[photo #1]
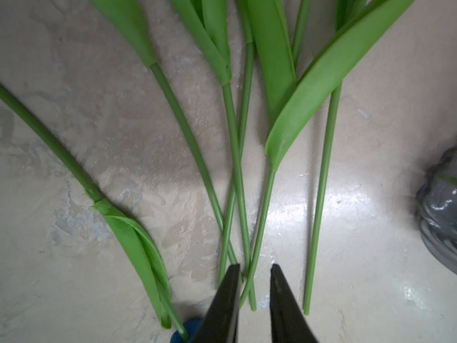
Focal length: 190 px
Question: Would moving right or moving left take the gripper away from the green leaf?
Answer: left

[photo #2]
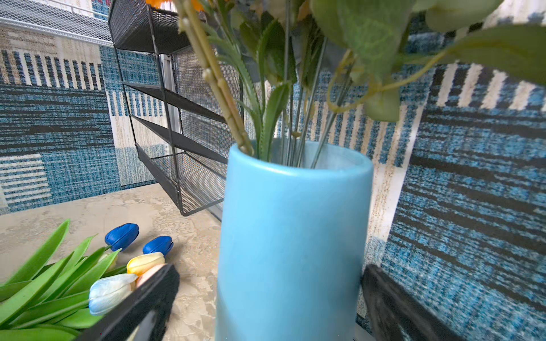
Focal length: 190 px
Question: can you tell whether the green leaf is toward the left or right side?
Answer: left

